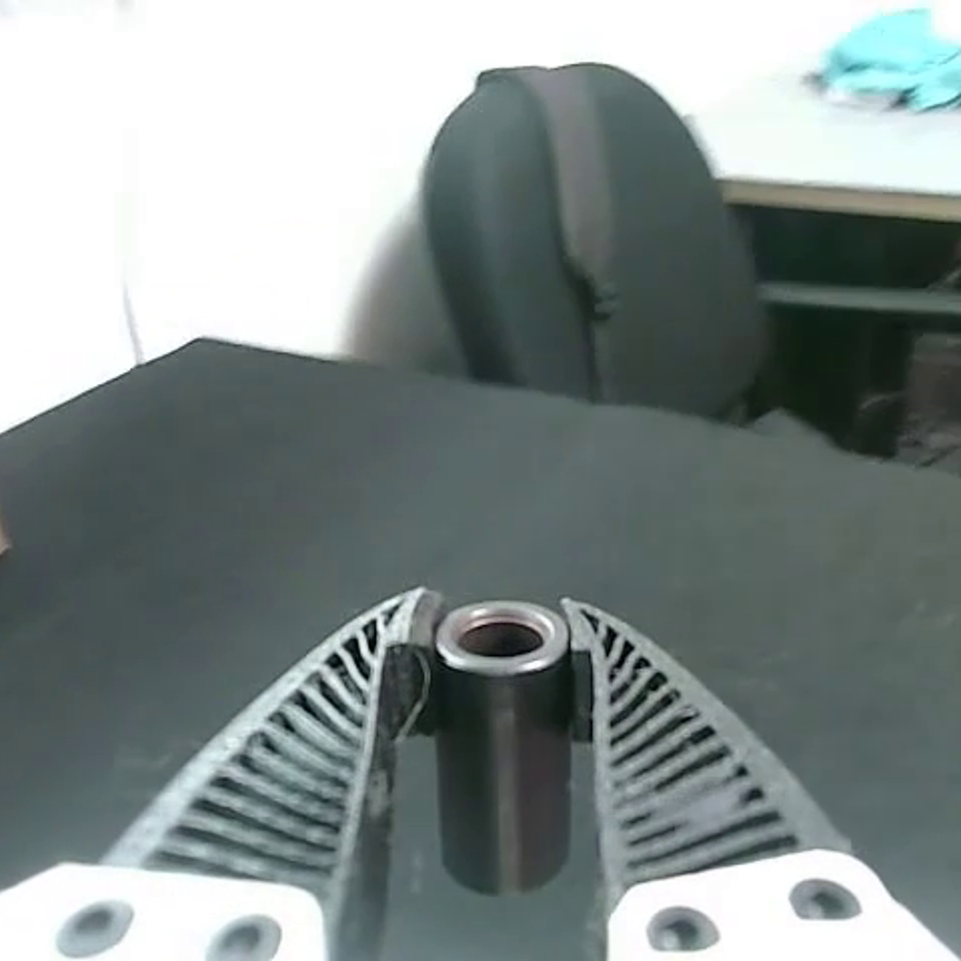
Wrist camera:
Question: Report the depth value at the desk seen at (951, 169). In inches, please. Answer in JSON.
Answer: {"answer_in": 39.9}

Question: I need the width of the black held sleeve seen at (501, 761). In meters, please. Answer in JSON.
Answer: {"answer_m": 0.018}

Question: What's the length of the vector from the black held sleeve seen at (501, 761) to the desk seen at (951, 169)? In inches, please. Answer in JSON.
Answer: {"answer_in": 42.3}

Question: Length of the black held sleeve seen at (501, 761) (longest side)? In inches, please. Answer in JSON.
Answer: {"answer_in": 1.6}

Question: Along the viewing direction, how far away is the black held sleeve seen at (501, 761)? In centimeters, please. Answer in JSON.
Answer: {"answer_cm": 12.0}

